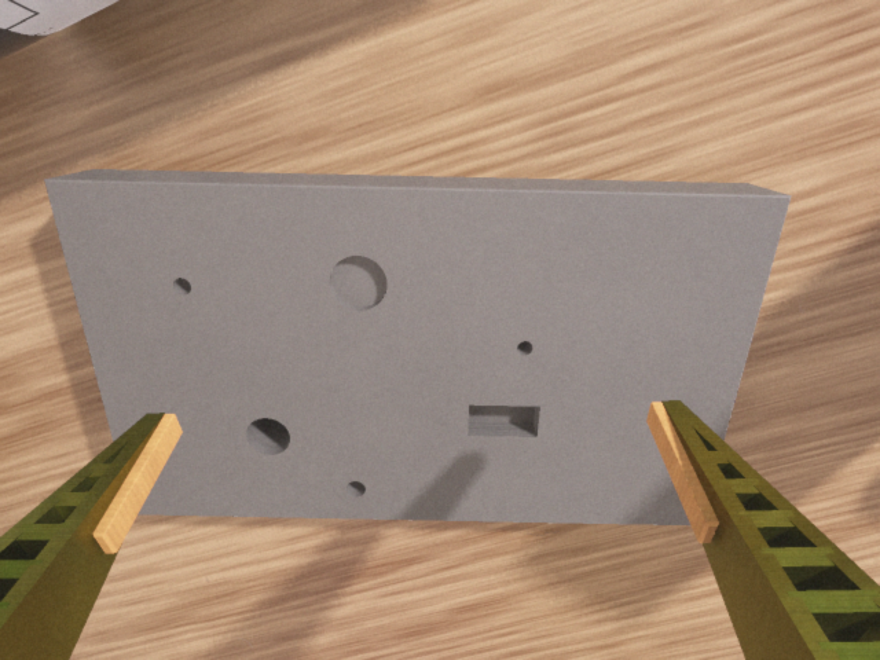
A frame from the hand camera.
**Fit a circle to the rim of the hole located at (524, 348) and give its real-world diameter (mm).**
4

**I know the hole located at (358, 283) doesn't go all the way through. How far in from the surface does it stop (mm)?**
3

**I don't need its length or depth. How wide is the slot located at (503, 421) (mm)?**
10

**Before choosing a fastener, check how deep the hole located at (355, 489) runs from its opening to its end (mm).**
4

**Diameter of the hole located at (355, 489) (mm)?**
6

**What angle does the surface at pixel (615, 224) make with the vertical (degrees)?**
90

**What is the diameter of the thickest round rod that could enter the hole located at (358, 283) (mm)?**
15

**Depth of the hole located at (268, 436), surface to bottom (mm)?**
13

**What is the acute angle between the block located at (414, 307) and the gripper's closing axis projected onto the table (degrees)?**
3

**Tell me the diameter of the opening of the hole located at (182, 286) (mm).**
5

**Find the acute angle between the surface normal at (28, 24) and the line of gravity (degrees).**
85

